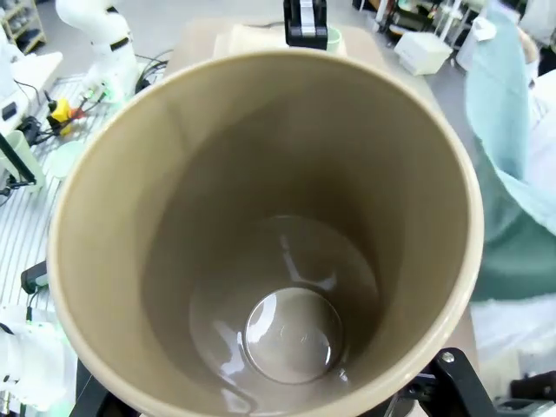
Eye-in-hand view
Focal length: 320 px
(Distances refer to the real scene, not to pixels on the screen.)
Question: need distance the spot at pixel column 414, row 27 to the spot at pixel column 428, row 21
Roughly is fine. Write numbers in words.
Answer: twenty-three centimetres

Question: Of the spot at pixel column 429, row 76 and the spot at pixel column 43, row 220, which one is farther from the camera?
Answer: the spot at pixel column 429, row 76

Question: I want to know how far the spot at pixel column 429, row 76 is from the spot at pixel column 58, row 333. Roughly is fine. Write numbers in words.
Answer: two hundred eighty-nine centimetres

